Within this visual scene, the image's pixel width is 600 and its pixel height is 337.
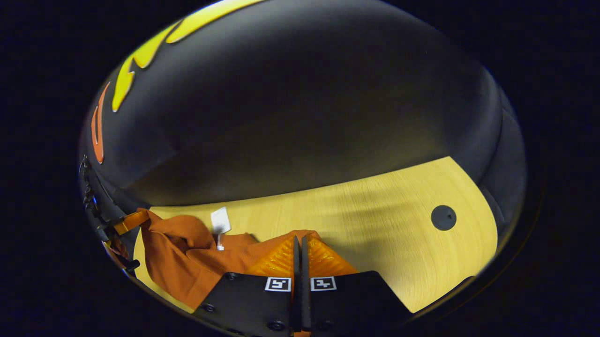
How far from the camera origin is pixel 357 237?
195 mm

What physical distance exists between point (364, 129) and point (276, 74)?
0.432 ft

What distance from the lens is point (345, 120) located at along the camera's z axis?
0.538 feet

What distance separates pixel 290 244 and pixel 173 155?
225 mm

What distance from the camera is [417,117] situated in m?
0.16

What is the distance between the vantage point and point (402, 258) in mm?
140

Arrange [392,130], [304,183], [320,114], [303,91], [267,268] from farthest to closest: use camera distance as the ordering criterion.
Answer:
[304,183], [392,130], [320,114], [303,91], [267,268]

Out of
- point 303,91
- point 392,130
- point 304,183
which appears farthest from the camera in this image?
point 304,183

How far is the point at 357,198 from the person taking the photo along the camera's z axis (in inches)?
9.92

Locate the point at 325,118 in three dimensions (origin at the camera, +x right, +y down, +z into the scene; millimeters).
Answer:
(28, -70, 160)

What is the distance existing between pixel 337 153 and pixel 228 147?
0.15 meters

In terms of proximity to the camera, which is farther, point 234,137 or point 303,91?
point 234,137

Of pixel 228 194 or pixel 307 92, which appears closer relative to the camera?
pixel 307 92

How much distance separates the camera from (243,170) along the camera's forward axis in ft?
0.74

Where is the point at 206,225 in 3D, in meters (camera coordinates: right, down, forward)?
(-0.225, 0.145, 0.291)

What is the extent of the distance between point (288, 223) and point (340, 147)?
167mm

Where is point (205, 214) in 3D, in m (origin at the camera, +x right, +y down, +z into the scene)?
(-0.248, 0.123, 0.322)

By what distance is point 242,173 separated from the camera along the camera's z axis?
23.3 centimetres

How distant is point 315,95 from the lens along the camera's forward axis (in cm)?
13.5

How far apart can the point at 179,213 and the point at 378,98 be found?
584mm

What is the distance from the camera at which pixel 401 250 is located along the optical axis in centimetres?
15.1

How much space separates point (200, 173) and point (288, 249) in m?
0.21

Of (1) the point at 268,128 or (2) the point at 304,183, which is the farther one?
(2) the point at 304,183
